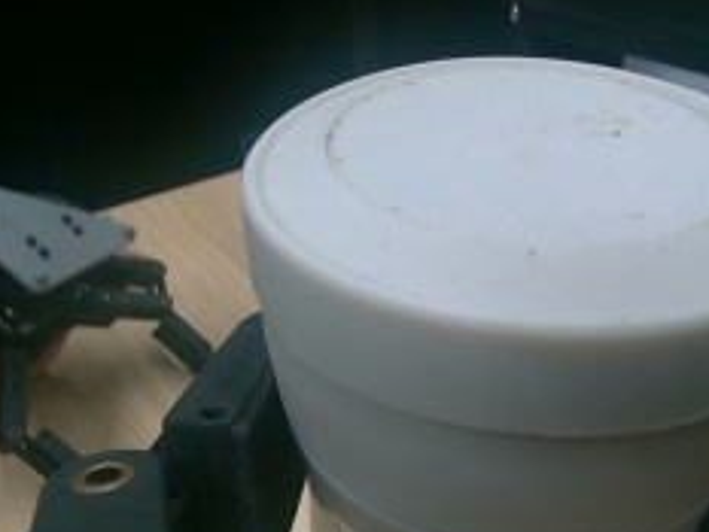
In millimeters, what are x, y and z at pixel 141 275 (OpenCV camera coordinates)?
(-96, 5, 318)

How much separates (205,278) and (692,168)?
0.353 m

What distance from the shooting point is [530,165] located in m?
0.065

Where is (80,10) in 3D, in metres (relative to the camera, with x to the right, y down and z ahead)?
(-0.449, -0.424, 1.188)

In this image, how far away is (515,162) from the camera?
0.065 meters

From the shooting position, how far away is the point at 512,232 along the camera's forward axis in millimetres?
56

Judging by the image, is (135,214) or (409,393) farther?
(135,214)

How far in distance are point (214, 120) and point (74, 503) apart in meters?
1.350

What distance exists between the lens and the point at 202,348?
12.78 inches

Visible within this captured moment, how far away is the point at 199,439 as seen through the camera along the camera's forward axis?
0.074 m

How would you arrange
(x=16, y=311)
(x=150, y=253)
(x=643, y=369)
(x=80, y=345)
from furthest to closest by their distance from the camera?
(x=150, y=253) > (x=80, y=345) > (x=16, y=311) > (x=643, y=369)

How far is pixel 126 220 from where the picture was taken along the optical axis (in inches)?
18.26

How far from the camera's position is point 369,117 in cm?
7.5

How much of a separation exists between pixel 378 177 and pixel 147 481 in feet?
0.128

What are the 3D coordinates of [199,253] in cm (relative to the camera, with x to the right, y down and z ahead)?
(-9.3, -0.7, 42.0)

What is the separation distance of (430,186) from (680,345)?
0.086 ft

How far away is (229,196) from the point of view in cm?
48.4

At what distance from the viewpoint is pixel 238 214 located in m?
0.460

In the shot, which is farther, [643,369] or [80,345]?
[80,345]

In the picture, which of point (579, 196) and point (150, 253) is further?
point (150, 253)

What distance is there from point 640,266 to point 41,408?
1.067 feet

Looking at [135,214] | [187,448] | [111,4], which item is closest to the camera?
[187,448]

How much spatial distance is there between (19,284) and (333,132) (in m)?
0.254
